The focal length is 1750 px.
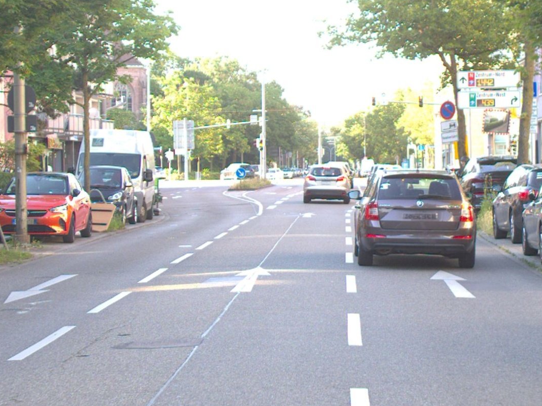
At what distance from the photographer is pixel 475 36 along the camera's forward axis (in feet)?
183

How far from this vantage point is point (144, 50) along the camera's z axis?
4184 centimetres

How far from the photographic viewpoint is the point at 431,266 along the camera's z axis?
86.5 ft

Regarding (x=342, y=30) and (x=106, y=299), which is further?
(x=342, y=30)

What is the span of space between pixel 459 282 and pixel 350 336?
24.0 feet

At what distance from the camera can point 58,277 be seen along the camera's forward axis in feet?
82.2

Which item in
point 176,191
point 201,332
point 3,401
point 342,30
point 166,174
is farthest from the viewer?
point 176,191

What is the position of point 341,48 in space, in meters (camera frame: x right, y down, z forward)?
(2.26, -4.93, 55.82)

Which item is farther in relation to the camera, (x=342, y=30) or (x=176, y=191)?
(x=176, y=191)

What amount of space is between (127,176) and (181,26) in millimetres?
7507

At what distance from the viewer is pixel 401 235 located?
80.9ft

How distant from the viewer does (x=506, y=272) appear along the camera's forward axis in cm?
2549

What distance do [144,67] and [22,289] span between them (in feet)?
64.3

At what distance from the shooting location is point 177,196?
196ft

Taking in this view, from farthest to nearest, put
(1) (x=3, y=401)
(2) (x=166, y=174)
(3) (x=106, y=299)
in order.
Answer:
(2) (x=166, y=174), (3) (x=106, y=299), (1) (x=3, y=401)

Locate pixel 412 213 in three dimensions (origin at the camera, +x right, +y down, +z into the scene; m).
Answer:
(1.99, 0.14, 24.63)

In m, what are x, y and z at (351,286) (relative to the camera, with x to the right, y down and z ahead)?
(1.01, 1.04, 22.00)

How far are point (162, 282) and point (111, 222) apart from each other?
59.7ft

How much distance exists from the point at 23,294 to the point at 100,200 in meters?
15.7

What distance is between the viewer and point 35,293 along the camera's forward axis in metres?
21.9

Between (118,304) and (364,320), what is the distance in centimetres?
357

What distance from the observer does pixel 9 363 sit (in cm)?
1416

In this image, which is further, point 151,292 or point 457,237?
point 457,237
